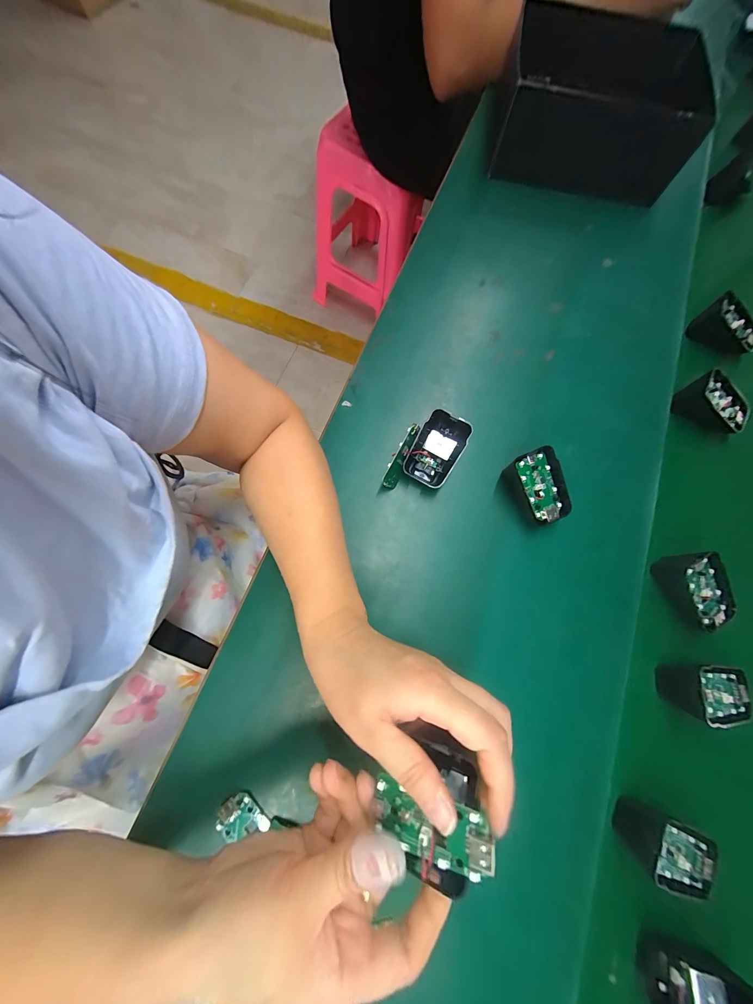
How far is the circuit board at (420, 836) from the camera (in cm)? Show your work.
Edges: (377, 817), (495, 860)
Real size: about 6.6 cm
Size in the image = sqrt((495 - 377)^2 + (860 - 817)^2) = 126 px
Focal length: about 320 px
Depth = focal length * real size / size in the image = 320 * 6.6 / 126 = 16.8 cm
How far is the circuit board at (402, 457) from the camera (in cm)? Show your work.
Edges: (414, 423), (386, 489)
Real size: about 6.8 cm
Size in the image = sqrt((414 - 386)^2 + (489 - 423)^2) = 72 px
Depth = focal length * real size / size in the image = 320 * 6.8 / 72 = 30.2 cm
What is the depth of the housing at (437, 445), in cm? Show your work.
Edges: (454, 416), (418, 483)
Real size: about 7.3 cm
Size in the image = sqrt((454 - 418)^2 + (483 - 416)^2) = 76 px
Depth = focal length * real size / size in the image = 320 * 7.3 / 76 = 30.7 cm
